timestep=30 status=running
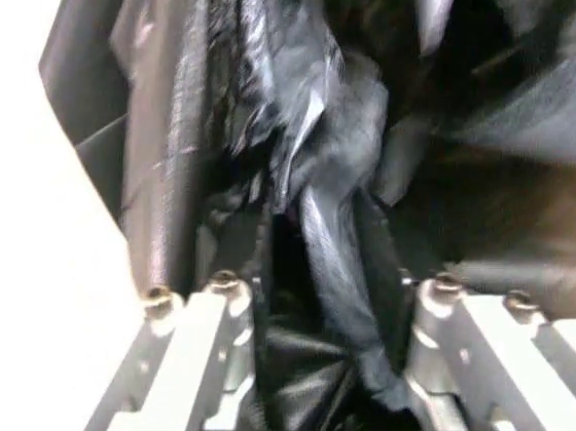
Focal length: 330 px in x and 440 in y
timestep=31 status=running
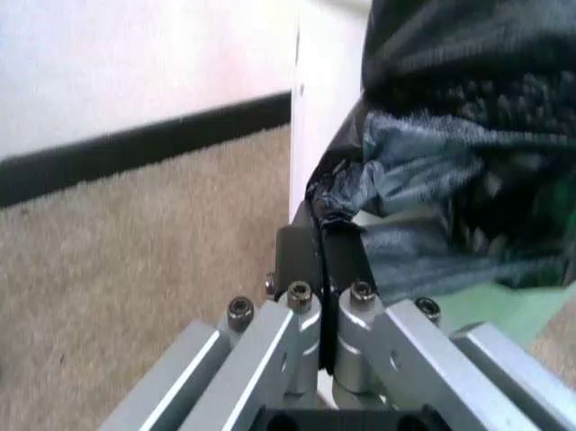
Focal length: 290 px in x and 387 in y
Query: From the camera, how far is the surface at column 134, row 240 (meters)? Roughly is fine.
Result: 0.37 metres
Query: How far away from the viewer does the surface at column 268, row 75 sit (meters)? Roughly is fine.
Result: 0.50 metres
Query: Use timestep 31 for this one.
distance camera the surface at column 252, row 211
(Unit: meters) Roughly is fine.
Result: 0.43 metres
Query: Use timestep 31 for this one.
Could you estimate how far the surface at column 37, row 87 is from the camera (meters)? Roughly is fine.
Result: 0.34 metres
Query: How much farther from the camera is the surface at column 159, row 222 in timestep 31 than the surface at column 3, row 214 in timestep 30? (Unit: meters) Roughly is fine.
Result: 0.20 metres
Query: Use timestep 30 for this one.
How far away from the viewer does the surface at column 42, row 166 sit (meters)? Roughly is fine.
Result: 0.19 metres
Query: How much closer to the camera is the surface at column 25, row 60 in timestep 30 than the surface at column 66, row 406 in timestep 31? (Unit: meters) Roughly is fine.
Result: 0.10 metres
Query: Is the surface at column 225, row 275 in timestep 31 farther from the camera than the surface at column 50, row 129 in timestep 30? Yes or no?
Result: Yes
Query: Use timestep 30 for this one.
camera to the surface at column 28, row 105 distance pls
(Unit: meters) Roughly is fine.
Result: 0.17 metres
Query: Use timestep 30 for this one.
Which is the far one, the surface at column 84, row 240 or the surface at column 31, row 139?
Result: The surface at column 84, row 240
